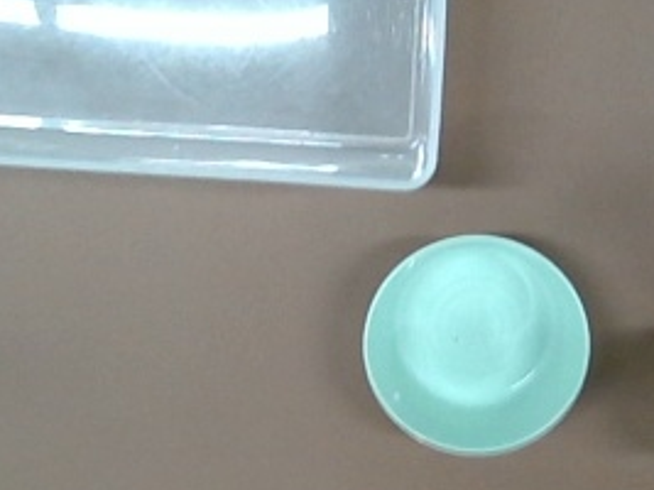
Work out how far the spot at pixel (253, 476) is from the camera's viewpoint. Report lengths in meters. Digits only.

0.567

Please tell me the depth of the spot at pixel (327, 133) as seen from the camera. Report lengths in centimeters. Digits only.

53.1

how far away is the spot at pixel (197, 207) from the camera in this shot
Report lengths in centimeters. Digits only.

54.6

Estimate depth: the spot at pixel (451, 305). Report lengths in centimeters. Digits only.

53.3

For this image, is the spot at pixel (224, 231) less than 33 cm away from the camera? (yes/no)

no

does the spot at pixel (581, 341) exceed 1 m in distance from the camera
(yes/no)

no

